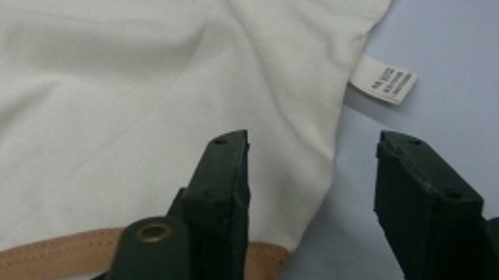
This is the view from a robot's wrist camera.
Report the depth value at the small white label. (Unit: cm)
14.8
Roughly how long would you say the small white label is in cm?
2.1
